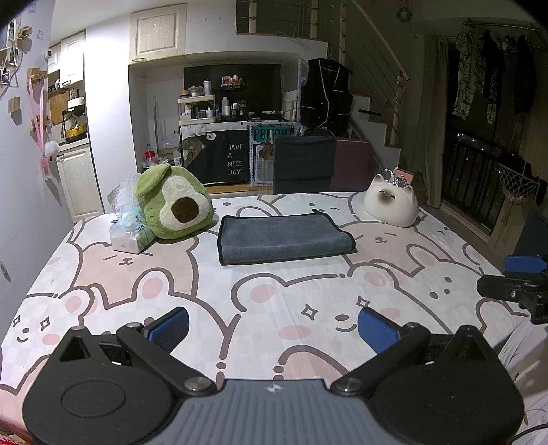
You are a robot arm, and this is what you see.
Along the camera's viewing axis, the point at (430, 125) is 242.0 centimeters out.
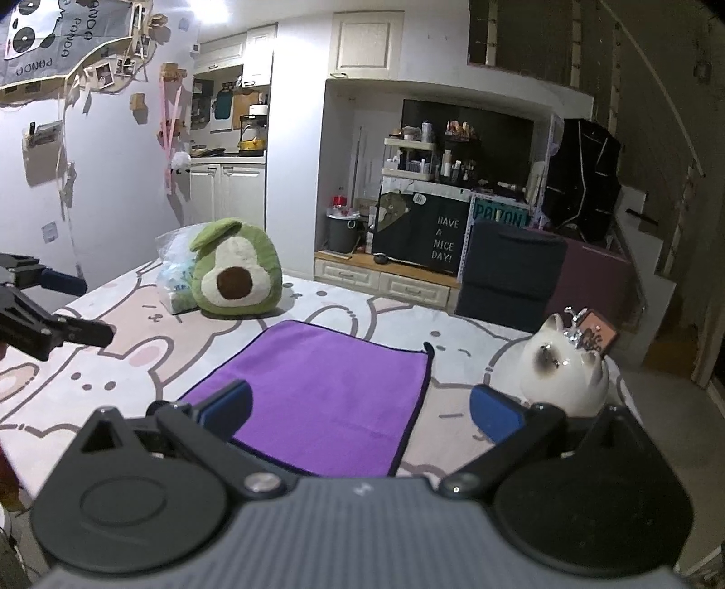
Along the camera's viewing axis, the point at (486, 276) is 121.5 centimeters out.
